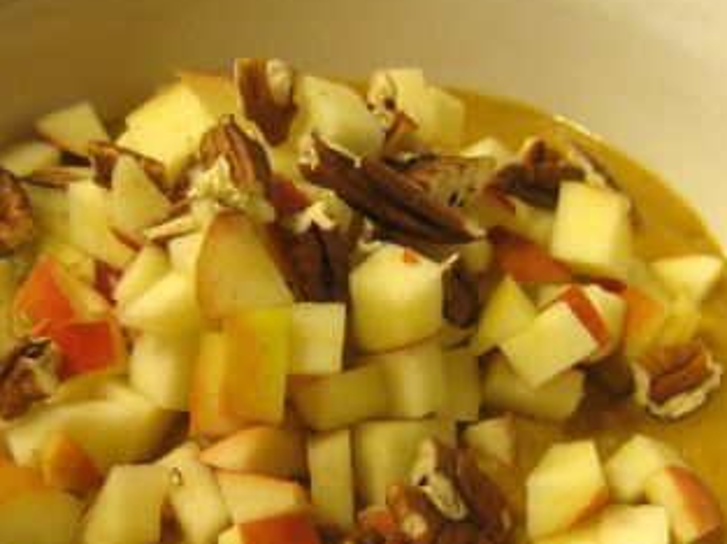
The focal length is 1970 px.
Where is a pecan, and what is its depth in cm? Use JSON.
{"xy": [386, 198], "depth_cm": 33.0}
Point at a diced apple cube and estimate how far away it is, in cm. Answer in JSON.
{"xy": [196, 498], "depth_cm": 31.4}
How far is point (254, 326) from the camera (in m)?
0.311
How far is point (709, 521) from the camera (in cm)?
31.7
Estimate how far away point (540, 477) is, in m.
0.323
